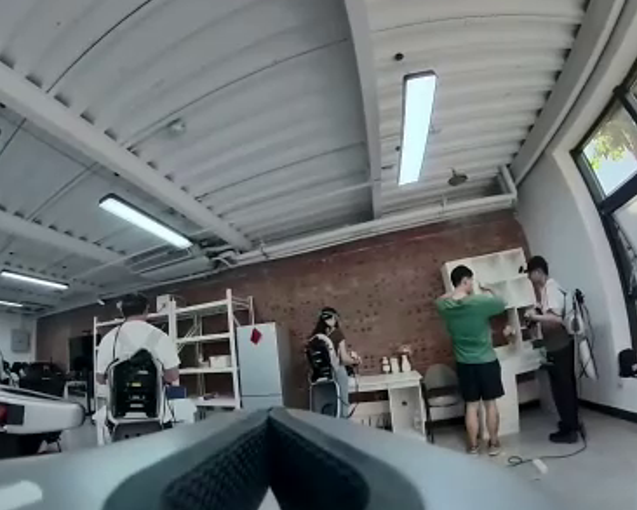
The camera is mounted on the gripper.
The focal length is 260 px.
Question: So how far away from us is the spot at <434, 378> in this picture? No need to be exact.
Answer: 271 centimeters

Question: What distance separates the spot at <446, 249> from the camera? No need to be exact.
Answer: 329 centimeters

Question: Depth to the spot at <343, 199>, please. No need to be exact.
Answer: 322 centimeters

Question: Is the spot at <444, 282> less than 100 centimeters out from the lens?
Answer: No

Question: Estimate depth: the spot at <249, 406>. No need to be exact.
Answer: 263 centimeters

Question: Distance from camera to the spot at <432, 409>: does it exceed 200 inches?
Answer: No

